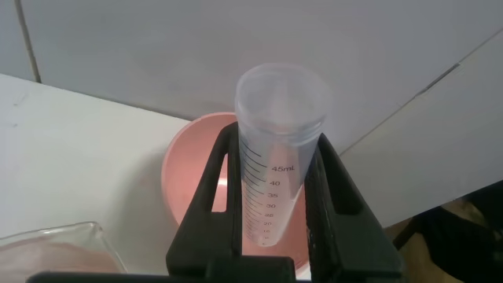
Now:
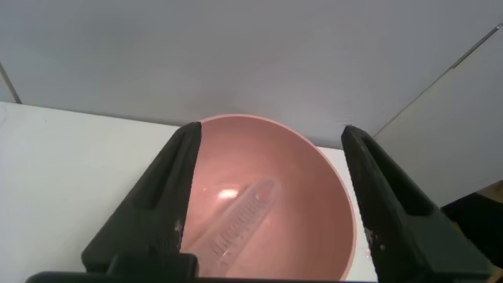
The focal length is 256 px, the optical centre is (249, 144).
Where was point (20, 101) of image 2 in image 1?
[40, 80]
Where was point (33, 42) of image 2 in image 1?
[64, 31]
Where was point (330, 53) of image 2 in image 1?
[320, 68]
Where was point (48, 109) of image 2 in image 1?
[65, 91]
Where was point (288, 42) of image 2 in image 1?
[285, 55]
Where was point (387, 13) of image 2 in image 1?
[370, 41]
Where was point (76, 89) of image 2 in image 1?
[94, 75]
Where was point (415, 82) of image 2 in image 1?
[390, 101]
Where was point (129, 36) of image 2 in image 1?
[149, 35]
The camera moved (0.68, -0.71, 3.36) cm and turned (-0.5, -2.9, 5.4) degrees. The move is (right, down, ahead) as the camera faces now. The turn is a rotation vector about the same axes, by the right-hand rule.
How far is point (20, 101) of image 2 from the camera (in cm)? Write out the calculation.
Match in image 1: (40, 80)
Lens distortion: small
With the camera's turn undone = (40, 80) rotated by (0.5, 2.9, -5.4) degrees = (55, 99)
Disparity in x = 55 - 20 = 35 px
Pixels from centre = 55 - 249 = -194 px
Depth = (focal length × move right - pixels from centre × move ahead) / disparity = (256 × 0.68 - (-194) × 3.36) / 35 = (174.08 - (-651.84)) / 35 = 825.92 / 35 = 23.6 cm
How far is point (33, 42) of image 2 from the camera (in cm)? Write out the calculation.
Match in image 1: (64, 31)
Lens distortion: small
With the camera's turn undone = (64, 31) rotated by (0.5, 2.9, -5.4) degrees = (73, 49)
Disparity in x = 73 - 33 = 40 px
Pixels from centre = 73 - 249 = -176 px
Depth = (focal length × move right - pixels from centre × move ahead) / disparity = (256 × 0.68 - (-176) × 3.36) / 40 = (174.08 - (-591.36)) / 40 = 765.44 / 40 = 19.1 cm
